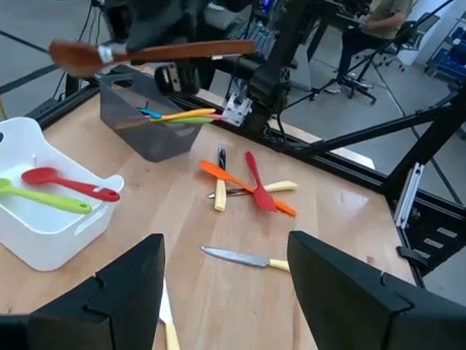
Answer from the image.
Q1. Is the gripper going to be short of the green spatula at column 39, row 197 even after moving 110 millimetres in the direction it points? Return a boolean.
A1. true

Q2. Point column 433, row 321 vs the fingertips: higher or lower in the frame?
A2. lower

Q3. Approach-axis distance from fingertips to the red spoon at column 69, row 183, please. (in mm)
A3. 302 millimetres

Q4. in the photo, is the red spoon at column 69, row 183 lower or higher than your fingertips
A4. higher

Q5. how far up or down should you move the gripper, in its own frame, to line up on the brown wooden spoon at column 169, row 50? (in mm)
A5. up 69 millimetres

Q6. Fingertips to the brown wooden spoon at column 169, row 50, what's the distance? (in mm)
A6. 233 millimetres

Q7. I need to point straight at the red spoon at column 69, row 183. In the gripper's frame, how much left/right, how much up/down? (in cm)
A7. left 17.1 centimetres and down 8.6 centimetres

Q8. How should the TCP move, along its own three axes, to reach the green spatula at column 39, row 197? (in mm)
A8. left 194 millimetres, down 90 millimetres and forward 262 millimetres

